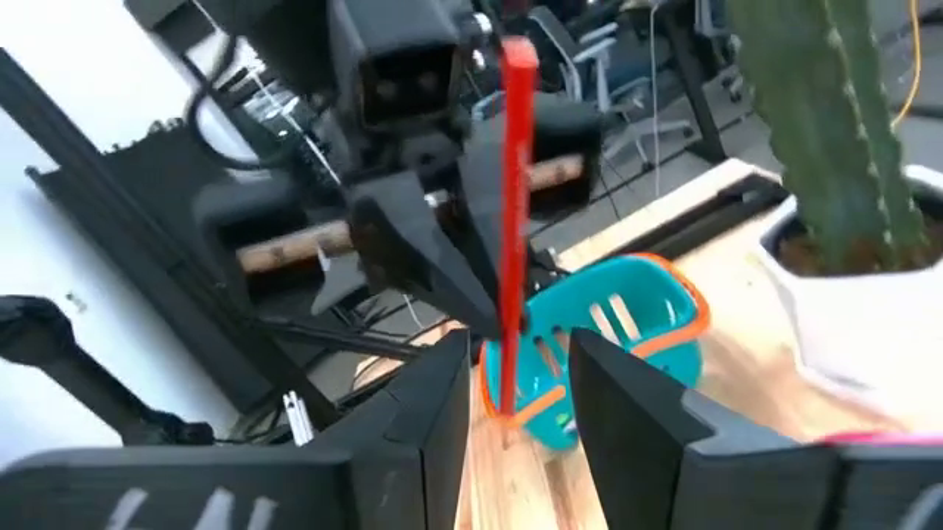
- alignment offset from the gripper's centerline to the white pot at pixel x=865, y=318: right by 25 cm, down by 9 cm
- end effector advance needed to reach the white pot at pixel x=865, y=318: 19 cm
